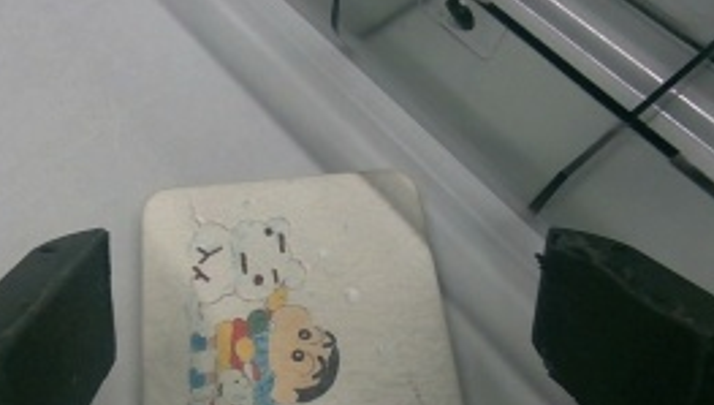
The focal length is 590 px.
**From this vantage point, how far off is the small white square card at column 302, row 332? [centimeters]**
11.1 cm

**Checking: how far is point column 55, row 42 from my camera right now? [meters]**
0.142 m

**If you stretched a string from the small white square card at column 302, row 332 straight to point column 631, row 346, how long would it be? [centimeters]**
5.7 cm

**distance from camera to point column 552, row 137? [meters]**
0.104 m

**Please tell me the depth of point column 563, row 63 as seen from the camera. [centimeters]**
9.4 cm

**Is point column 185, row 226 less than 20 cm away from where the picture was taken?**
yes

